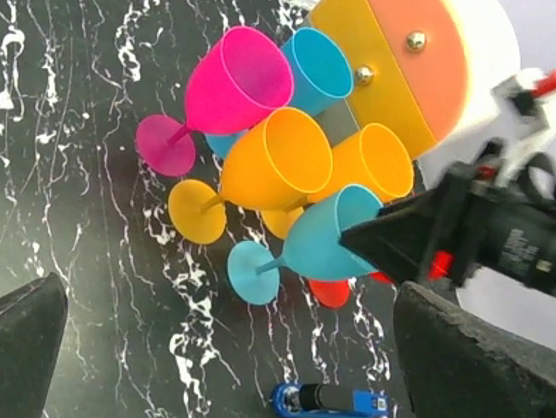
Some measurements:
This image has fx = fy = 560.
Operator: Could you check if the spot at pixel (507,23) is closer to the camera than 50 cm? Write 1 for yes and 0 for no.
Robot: 0
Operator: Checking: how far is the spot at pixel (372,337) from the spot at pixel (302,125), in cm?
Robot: Looks like 33.5 cm.
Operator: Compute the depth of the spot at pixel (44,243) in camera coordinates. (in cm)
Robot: 48.0 cm.
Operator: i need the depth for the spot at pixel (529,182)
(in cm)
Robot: That's 39.5 cm.
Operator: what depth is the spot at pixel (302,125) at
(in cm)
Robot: 52.7 cm or so.
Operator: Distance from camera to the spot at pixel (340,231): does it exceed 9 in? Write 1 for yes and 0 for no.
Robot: 1
